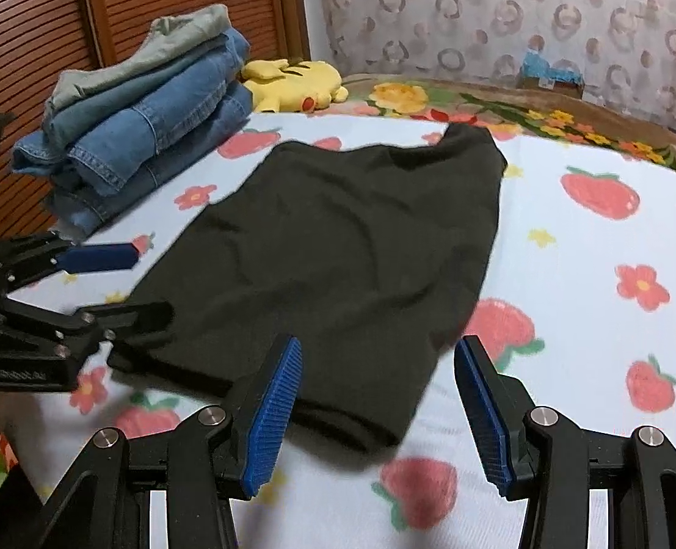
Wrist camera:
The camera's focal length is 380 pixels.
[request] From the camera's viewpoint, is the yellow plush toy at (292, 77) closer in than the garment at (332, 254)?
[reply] no
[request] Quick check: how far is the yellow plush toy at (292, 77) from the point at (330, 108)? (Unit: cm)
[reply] 15.3 cm
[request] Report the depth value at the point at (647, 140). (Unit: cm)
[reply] 94.6 cm
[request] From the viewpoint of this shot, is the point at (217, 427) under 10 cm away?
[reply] yes
